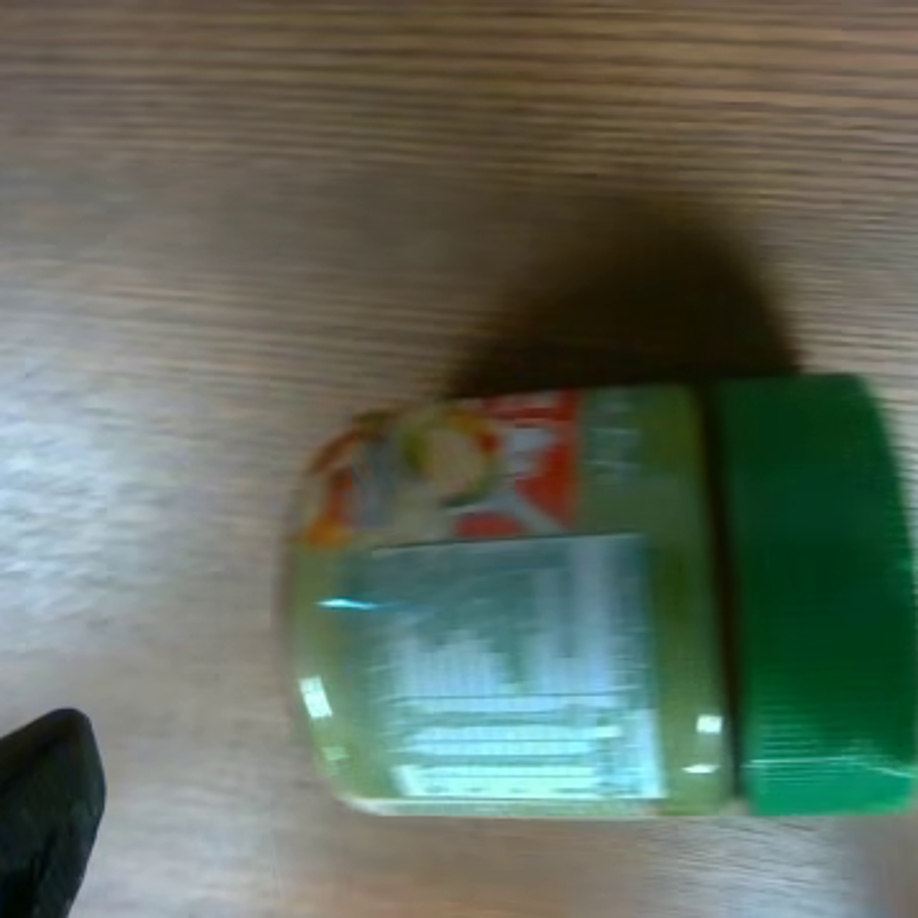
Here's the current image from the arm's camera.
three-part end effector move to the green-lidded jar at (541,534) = 0.5 cm to the right / 1.6 cm up / 2.4 cm forward
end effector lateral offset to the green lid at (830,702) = 4.0 cm to the right
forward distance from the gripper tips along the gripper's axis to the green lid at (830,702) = 0.9 cm
